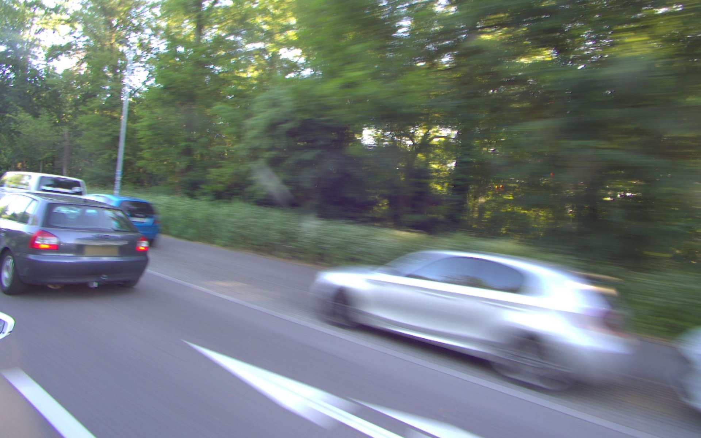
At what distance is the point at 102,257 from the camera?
4.75m

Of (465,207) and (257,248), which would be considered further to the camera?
(465,207)

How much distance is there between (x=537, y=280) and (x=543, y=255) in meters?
4.90

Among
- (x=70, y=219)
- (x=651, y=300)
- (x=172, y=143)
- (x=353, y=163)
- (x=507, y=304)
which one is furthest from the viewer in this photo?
(x=172, y=143)

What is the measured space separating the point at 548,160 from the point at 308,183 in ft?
22.8

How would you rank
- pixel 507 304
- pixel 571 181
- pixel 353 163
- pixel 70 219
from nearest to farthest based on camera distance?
pixel 507 304 < pixel 70 219 < pixel 571 181 < pixel 353 163

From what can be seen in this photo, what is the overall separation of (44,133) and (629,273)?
3205cm

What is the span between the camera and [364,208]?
1593 cm

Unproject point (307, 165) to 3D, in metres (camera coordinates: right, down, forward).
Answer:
(-1.49, -2.06, 12.18)

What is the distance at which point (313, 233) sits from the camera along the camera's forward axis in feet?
37.4

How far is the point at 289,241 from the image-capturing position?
476 inches

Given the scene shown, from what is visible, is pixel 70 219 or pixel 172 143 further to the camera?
pixel 172 143

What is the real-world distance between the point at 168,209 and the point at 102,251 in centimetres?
1200

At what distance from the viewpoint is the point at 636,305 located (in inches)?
291

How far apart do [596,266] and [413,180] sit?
770 centimetres

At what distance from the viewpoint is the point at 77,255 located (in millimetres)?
4524

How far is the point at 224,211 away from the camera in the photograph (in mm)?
14297

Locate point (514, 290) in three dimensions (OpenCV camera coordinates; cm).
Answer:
(193, 71, 429)

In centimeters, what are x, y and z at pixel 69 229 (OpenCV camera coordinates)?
(-415, 1, 528)

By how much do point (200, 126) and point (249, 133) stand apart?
12.2 m

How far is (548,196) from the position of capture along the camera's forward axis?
739cm

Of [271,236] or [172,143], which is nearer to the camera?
[271,236]

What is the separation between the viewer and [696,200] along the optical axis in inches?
298
